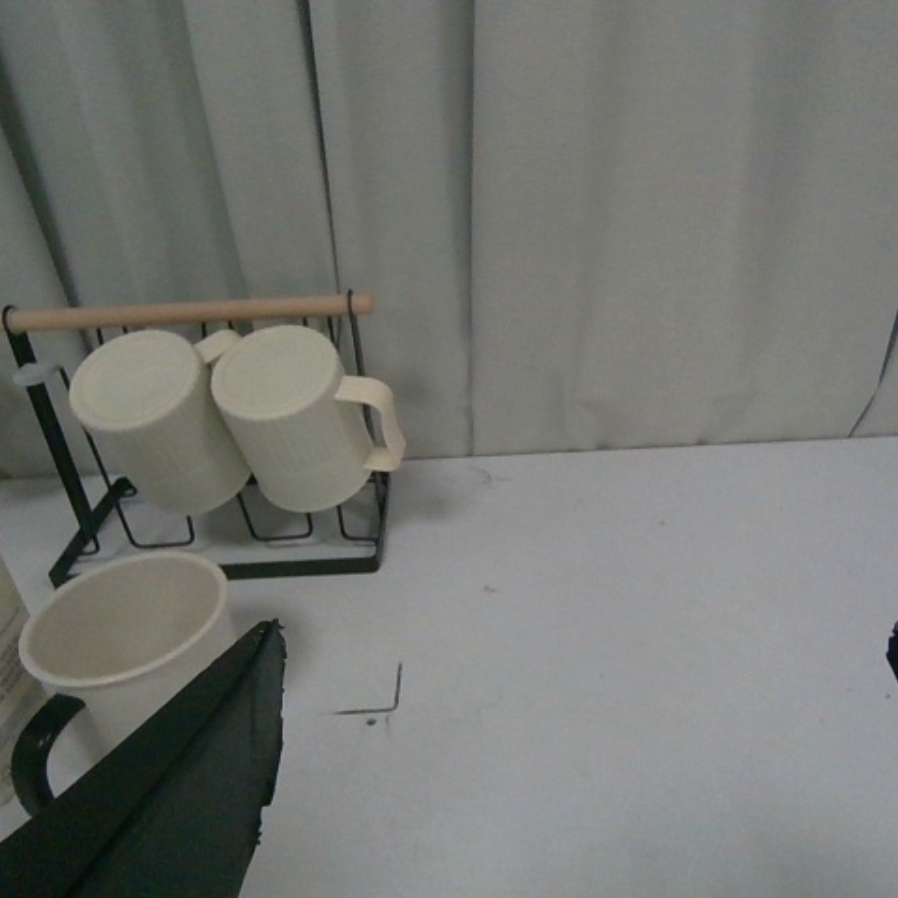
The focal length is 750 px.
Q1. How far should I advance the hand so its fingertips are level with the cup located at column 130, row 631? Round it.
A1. 23 centimetres.

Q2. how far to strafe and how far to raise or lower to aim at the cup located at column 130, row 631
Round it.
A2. Left: 21 centimetres, then down: 22 centimetres.

